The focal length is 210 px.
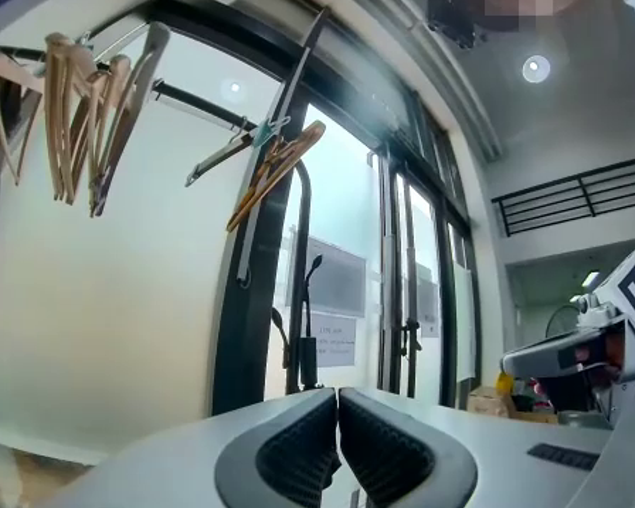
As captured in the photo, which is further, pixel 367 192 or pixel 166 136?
pixel 367 192

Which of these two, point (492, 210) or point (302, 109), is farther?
point (492, 210)

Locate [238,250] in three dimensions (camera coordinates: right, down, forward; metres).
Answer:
(-0.230, -0.013, 0.614)

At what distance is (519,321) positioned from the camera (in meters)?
2.790

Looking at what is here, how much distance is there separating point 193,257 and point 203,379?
0.366 m

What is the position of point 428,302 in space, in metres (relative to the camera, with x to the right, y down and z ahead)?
(0.795, 0.337, 1.378)

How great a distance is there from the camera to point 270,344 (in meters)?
0.670

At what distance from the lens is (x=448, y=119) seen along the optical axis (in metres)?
3.093

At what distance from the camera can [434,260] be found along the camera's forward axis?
5.264 feet

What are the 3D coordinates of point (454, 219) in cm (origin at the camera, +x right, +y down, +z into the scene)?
(158.9, -44.9, 223.9)

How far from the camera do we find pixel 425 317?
1308mm

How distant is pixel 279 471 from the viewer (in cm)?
5.4

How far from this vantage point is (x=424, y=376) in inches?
45.28

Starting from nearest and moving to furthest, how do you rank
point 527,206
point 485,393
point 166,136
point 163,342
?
point 163,342
point 166,136
point 485,393
point 527,206

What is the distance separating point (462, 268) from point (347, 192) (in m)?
1.837

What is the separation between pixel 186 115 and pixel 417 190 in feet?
5.629

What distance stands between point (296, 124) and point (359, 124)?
550 mm

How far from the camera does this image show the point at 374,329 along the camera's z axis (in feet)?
3.222

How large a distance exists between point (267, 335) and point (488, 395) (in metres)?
1.709

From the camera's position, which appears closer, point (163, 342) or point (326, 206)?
point (163, 342)

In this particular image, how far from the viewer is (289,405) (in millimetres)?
80

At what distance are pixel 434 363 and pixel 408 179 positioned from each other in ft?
4.582

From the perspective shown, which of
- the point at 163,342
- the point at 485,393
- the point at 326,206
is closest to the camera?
the point at 163,342
